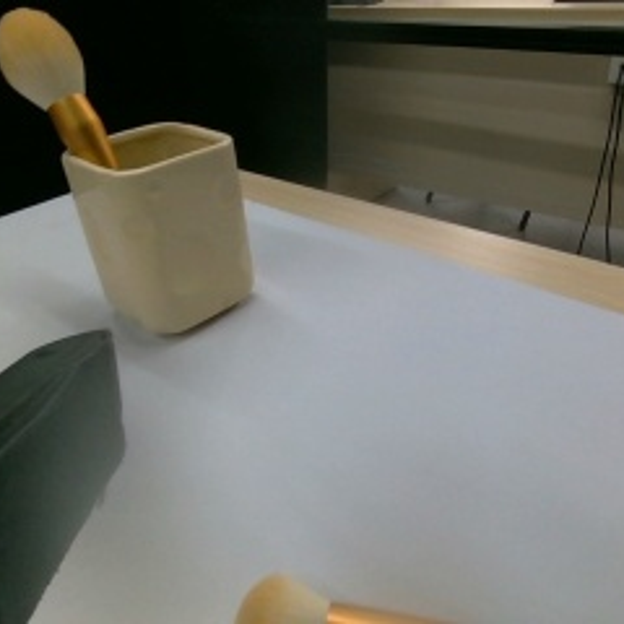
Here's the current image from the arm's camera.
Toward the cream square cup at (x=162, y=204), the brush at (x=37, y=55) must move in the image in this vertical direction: down.
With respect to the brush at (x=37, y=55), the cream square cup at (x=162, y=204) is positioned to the right in the frame.
